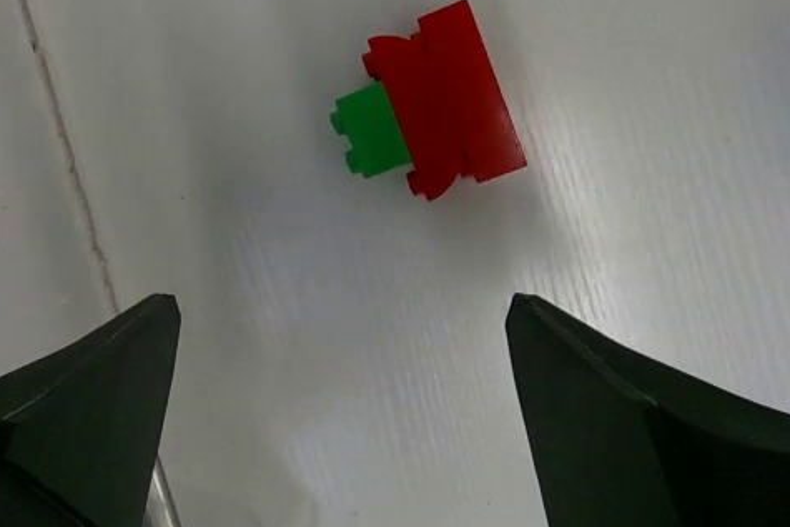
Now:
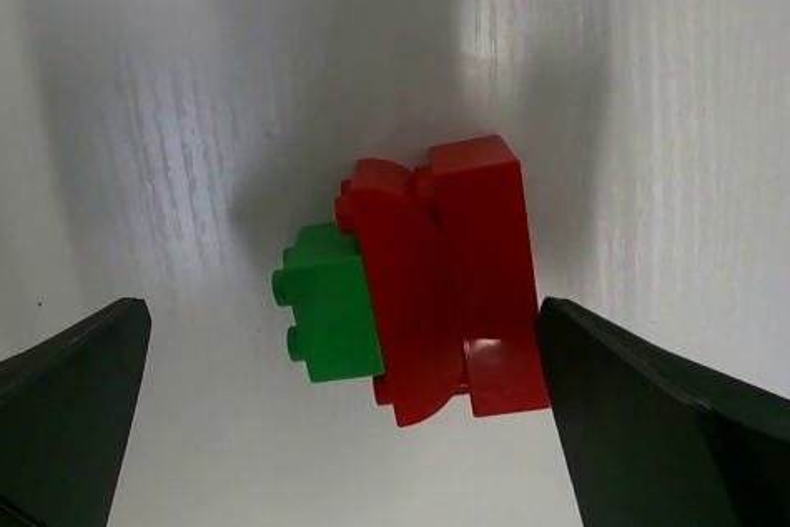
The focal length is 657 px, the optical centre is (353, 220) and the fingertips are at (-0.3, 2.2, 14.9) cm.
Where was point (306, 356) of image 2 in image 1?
[360, 167]
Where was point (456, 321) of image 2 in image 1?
[452, 119]
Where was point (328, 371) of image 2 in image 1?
[375, 168]
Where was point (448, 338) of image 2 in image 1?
[450, 134]
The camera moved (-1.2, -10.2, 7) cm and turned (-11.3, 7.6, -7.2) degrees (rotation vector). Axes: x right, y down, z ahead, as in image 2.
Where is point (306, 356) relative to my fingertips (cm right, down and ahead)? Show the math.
Match in image 1: (360, 167)
Lens distortion: small
Corrected for the turn = (360, 167) rotated by (11.3, -7.6, 7.2) degrees = (286, 28)
Shift in y = 28 − 356 = -328 px
Pixels from centre = 28 − 220 = -192 px
Depth = (focal length × move down − pixels from centre × move ahead) / shift = (657 × (-10.2) − (-192) × 7) / (-328) = (-6701.4 − (-1344)) / (-328) = -5357.4 / (-328) = 16.3 cm
Right of the camera = (x − centre x) × depth / focal length = (306 − 353) × 16.3 / 657 = -1.2 cm
Down from the camera = (y − centre y) × depth / focal length = (356 − 220) × 16.3 / 657 = 3.4 cm
From the fingertips = (right, down, depth) − fingertips = (-1.2, 3.4, 16.3) − (-0.3, 2.2, 14.9) = (-0.9, 1.2, 1.4) cm
Between the fingers? no
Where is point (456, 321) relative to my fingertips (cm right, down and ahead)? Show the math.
Match in image 1: (452, 119)
Lens distortion: small
Corrected for the turn = (452, 119) rotated by (11.3, -7.6, 7.2) degrees = (387, -9)
Shift in y = -9 − 321 = -330 px
Pixels from centre = -9 − 220 = -229 px
Depth = (focal length × move down − pixels from centre × move ahead) / shift = (657 × (-10.2) − (-229) × 7) / (-330) = (-6701.4 − (-1603)) / (-330) = -5098.4 / (-330) = 15.4 cm
Right of the camera = (x − centre x) × depth / focal length = (456 − 353) × 15.4 / 657 = 2.4 cm
Down from the camera = (y − centre y) × depth / focal length = (321 − 220) × 15.4 / 657 = 2.4 cm
From the fingertips = (right, down, depth) − fingertips = (2.4, 2.4, 15.4) − (-0.3, 2.2, 14.9) = (2.7, 0.2, 0.5) cm
Between the fingers? maybe
